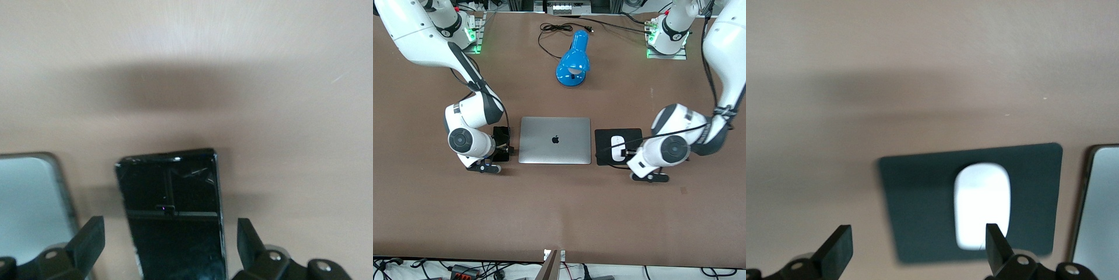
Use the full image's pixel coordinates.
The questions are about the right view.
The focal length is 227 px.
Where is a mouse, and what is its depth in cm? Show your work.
Position in the image: (982, 201)
Edge pixels: (954, 206), (1010, 206)
Size in the image = 1010 - 954 = 56 px
Real size ≈ 6.7 cm
Distance from the camera = focal length * real size / size in the image = 227 * 6.7 / 56 = 27.2 cm
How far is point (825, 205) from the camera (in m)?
0.281
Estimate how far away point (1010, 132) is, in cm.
24.7
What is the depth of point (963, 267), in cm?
31.4
